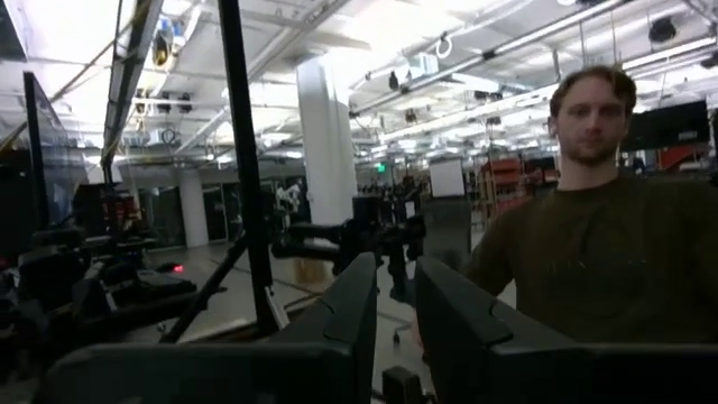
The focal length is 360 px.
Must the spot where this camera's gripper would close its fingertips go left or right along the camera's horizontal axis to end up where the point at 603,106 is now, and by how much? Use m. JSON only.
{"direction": "right", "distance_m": 0.393}

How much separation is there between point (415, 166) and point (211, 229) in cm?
258.4

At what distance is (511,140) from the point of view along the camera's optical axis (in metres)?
4.676

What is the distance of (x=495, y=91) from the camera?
14.859 ft

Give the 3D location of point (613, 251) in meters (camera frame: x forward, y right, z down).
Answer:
(0.601, 0.419, 0.078)

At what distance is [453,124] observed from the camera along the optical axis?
4.625 m

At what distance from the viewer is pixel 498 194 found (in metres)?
4.182

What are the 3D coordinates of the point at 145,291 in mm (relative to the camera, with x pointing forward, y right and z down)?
(911, -548, 217)

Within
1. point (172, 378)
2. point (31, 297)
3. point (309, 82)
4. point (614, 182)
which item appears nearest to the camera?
point (172, 378)

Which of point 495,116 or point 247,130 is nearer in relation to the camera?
point 247,130

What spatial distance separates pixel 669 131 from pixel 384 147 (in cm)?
282.6

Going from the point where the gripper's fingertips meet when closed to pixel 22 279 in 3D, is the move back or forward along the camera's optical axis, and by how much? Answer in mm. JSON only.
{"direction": "forward", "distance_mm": 375}

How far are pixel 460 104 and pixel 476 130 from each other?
386 millimetres

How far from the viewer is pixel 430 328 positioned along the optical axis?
86 millimetres

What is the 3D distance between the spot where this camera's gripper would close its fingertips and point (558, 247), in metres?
0.648

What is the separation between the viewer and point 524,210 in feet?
2.427

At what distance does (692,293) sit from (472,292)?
2.305ft

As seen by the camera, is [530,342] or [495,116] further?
[495,116]

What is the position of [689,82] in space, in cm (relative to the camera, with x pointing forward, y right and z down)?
(402.2, 365.9, -137.4)

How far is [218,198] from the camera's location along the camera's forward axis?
419.4cm

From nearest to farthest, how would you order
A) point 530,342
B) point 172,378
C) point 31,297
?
point 172,378 → point 530,342 → point 31,297

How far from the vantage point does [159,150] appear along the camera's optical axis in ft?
13.802

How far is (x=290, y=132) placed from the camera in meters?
4.379

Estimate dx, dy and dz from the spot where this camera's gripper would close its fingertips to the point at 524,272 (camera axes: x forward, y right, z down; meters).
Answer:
(0.596, 0.306, 0.111)

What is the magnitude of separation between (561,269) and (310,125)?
3.328 meters

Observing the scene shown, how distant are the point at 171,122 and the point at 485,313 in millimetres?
4859

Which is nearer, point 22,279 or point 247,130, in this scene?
point 22,279
